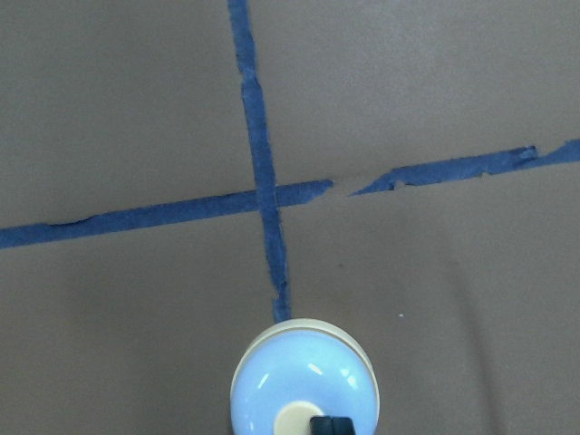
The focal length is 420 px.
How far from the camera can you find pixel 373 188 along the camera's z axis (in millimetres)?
196

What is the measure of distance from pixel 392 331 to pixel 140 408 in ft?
0.406

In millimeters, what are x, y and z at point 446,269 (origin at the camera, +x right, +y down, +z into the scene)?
(71, 24, 191)

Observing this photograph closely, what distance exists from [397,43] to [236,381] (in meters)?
0.169

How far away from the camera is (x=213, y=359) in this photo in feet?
0.643

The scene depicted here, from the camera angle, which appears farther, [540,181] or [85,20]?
[85,20]

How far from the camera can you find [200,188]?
20.2cm

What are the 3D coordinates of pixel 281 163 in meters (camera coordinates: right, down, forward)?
(-0.005, -0.025, 0.200)

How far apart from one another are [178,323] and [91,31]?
6.02 inches

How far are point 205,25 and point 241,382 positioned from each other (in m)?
0.167

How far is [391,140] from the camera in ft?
0.646

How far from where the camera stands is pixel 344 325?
0.632ft

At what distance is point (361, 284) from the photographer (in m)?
0.193

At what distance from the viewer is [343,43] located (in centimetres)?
20.2

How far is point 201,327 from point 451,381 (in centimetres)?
11.7

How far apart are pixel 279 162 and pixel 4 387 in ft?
0.568

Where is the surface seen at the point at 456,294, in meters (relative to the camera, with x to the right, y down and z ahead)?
(0.075, 0.036, 0.190)

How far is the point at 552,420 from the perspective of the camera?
18.4cm

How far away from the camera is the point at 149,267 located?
0.201m

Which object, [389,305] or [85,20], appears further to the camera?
[85,20]
